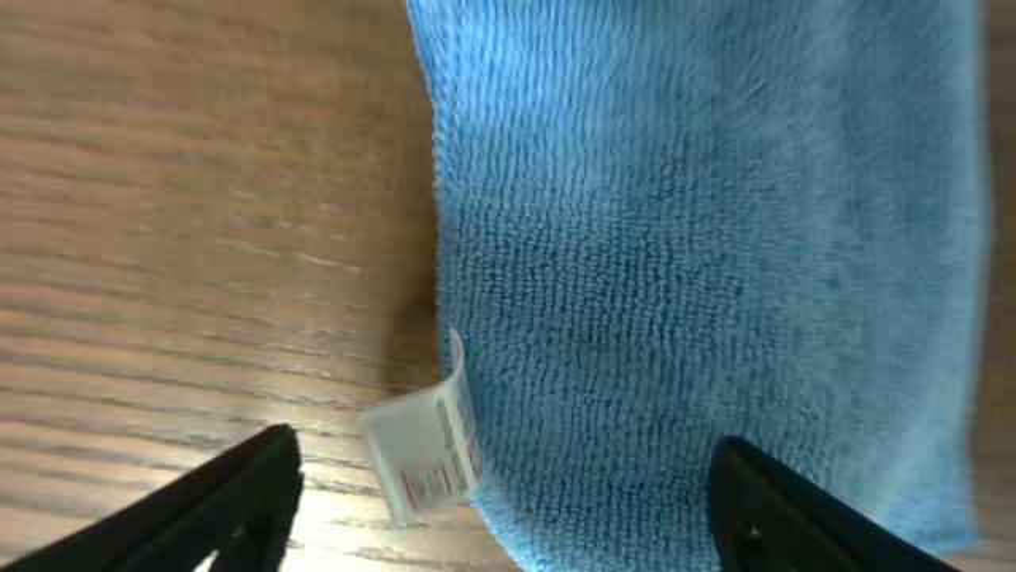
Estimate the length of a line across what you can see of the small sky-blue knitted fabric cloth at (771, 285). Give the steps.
Actual span ≈ 14.3 cm
Opposite edges: (438, 285), (981, 285)
Span in the image = 981 - 438 = 543 px
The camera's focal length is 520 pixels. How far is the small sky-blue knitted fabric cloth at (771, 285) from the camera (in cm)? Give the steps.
Depth = focal length * actual span / span in the image = 520 * 14.3 / 543 = 13.7 cm
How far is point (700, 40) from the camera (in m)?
0.126
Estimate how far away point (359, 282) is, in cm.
12.9
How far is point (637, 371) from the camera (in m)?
0.125
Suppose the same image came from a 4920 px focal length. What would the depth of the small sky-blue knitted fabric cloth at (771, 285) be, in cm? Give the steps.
Depth = focal length * actual span / span in the image = 4920 * 14.3 / 543 = 129.6 cm
